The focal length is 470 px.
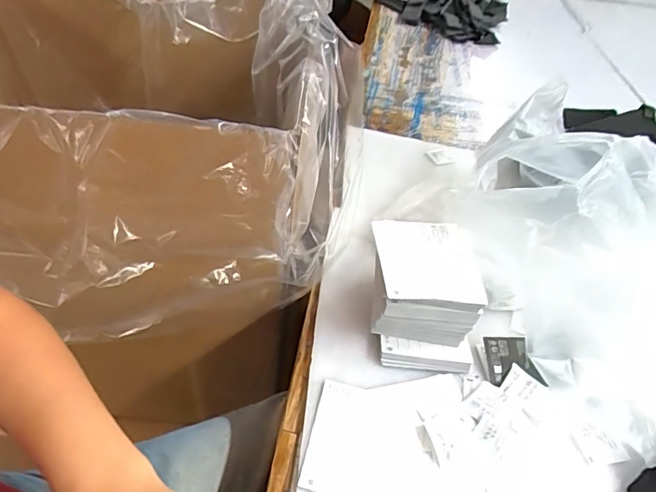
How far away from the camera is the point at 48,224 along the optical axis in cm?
45.8

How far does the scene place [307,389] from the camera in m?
0.450

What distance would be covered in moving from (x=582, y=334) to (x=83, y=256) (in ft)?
1.618

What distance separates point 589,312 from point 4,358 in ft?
1.627

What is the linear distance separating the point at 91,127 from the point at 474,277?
1.245ft

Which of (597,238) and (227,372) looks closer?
(597,238)

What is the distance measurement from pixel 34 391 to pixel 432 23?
5.052 ft

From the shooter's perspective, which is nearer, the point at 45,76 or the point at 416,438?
the point at 416,438

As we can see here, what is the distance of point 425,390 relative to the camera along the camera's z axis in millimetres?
458

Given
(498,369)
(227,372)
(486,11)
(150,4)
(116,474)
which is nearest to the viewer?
(116,474)

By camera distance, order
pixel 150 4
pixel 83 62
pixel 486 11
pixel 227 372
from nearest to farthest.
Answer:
pixel 150 4, pixel 227 372, pixel 83 62, pixel 486 11

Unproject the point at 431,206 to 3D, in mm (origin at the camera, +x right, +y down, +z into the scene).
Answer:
(142, -55, 657)

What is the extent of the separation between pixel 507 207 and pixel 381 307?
0.500 feet

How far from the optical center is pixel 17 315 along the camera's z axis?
1.124 feet

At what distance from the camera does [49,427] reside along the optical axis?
0.275 meters

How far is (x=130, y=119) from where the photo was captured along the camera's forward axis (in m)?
0.416

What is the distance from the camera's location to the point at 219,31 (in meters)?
0.725

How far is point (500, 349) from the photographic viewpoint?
49.6 centimetres

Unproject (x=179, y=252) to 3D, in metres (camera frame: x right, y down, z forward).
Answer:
(-0.150, 0.006, 0.467)

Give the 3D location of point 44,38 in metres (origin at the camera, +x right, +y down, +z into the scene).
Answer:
(-0.516, -0.377, 0.826)

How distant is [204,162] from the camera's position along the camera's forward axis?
439mm

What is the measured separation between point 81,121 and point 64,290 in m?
0.176

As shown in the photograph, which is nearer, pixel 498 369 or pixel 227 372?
pixel 498 369
